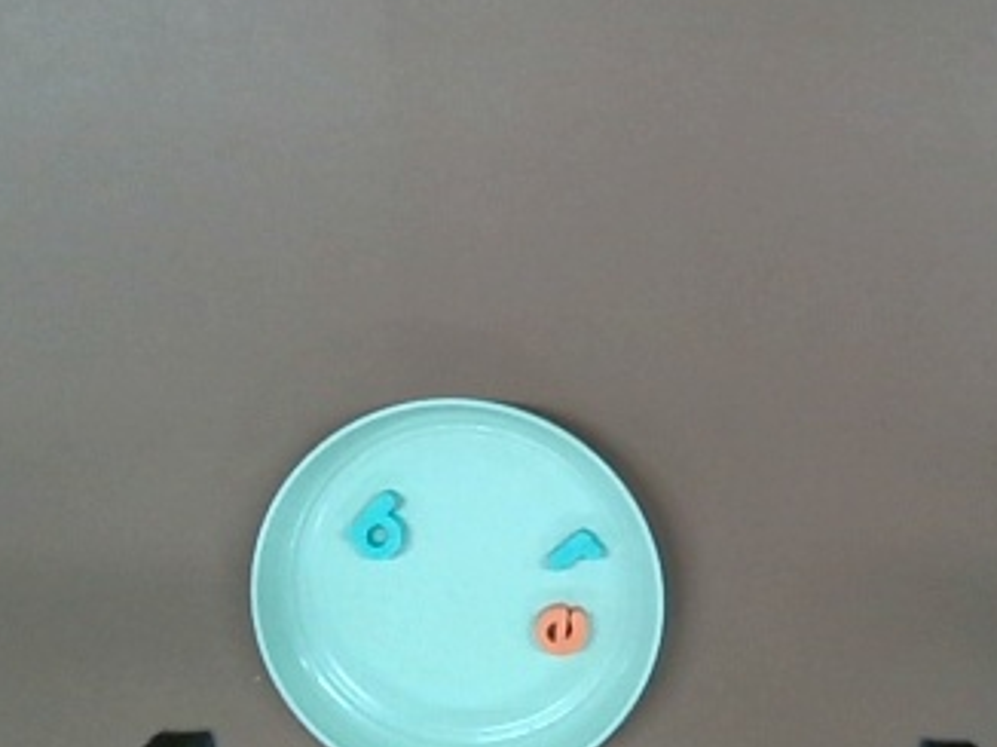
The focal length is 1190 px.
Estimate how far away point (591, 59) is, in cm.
55.3
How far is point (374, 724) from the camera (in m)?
0.59
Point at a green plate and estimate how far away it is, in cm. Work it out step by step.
Position in the image: (435, 671)
Opposite edges: (252, 596), (665, 596)
Size in the image = 665 - 252 = 413 px
Actual size ≈ 19.8 cm
Depth = focal length · actual size / size in the image = 1190 · 19.8 / 413 = 57.1 cm
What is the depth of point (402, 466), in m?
0.58
